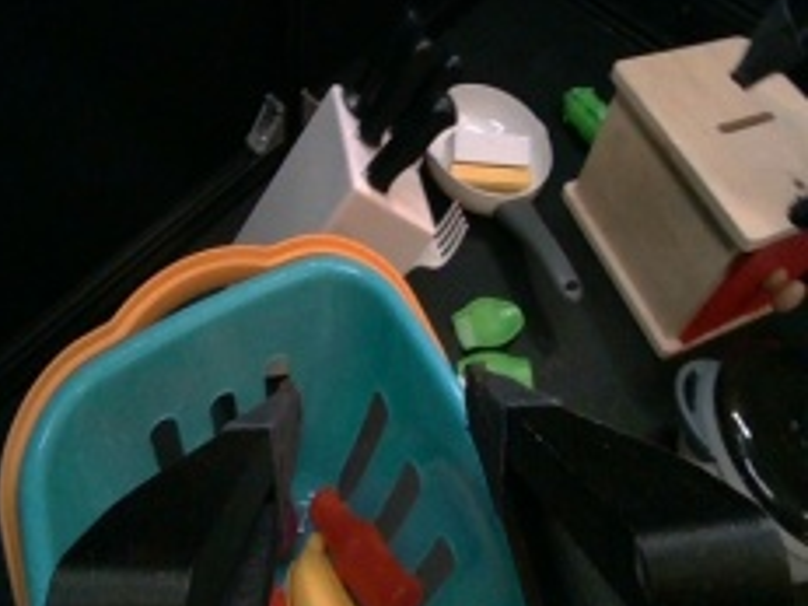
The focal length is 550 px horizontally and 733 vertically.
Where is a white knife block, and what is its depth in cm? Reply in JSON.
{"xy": [320, 183], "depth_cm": 31.4}
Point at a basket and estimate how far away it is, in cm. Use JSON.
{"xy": [348, 341], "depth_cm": 27.6}
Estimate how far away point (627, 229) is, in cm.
43.6
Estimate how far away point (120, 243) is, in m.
0.393
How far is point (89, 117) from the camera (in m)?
0.333
